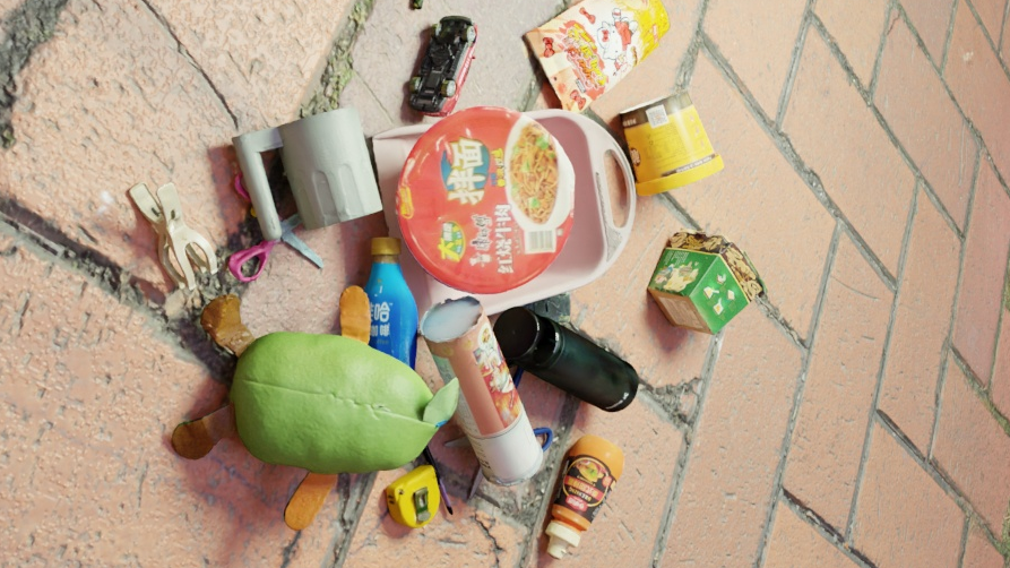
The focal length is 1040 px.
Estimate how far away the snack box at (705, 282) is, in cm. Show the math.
Edges: (668, 238), (735, 316)
Physical span across the line of sight: about 14.0 cm
Span in the image = sqrt((735 - 668)^2 + (316 - 238)^2) = 103 px
Distance = focal length * physical span / span in the image = 1040 * 14.0 / 103 = 141.4 cm
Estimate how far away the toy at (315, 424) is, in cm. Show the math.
Edges: (210, 301), (413, 461)
Physical span across the line of sight: about 23.7 cm
Span in the image = sqrt((413 - 210)^2 + (461 - 301)^2) = 258 px
Distance = focal length * physical span / span in the image = 1040 * 23.7 / 258 = 95.5 cm
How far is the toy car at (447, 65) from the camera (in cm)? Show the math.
Edges: (464, 16), (423, 115)
Physical span across the line of sight: about 11.7 cm
Span in the image = sqrt((464 - 423)^2 + (115 - 16)^2) = 107 px
Distance = focal length * physical span / span in the image = 1040 * 11.7 / 107 = 113.7 cm
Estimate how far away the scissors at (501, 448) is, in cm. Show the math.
Edges: (460, 396), (508, 486)
Physical span across the line of sight: about 11.6 cm
Span in the image = sqrt((508 - 460)^2 + (486 - 396)^2) = 102 px
Distance = focal length * physical span / span in the image = 1040 * 11.6 / 102 = 118.3 cm
